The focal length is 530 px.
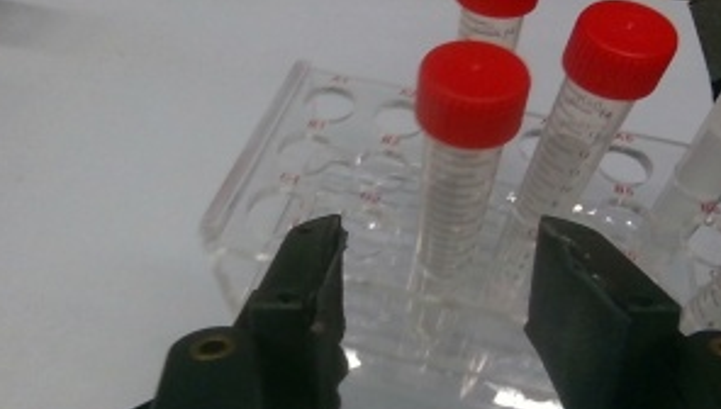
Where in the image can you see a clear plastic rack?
[274, 144]

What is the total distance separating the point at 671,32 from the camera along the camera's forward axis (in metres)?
0.105

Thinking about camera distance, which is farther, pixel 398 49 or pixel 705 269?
pixel 398 49

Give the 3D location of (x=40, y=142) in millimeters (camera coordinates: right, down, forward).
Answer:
(-155, -30, 265)

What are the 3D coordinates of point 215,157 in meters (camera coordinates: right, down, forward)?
(-0.069, -0.023, 0.260)

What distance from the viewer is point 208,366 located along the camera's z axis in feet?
0.216

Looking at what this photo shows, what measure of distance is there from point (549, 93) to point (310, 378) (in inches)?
10.12

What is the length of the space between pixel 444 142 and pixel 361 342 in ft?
0.366

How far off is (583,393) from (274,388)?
47 millimetres

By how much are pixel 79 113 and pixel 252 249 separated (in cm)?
18.7

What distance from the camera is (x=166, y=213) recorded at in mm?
238

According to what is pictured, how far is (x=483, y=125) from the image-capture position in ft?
0.308

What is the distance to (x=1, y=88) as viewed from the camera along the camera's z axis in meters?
0.290

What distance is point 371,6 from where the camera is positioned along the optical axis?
342 mm

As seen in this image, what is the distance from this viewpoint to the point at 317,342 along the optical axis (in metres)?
0.075

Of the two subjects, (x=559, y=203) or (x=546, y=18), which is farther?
(x=546, y=18)

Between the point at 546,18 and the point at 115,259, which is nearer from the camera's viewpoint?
the point at 115,259

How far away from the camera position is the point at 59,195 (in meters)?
0.244
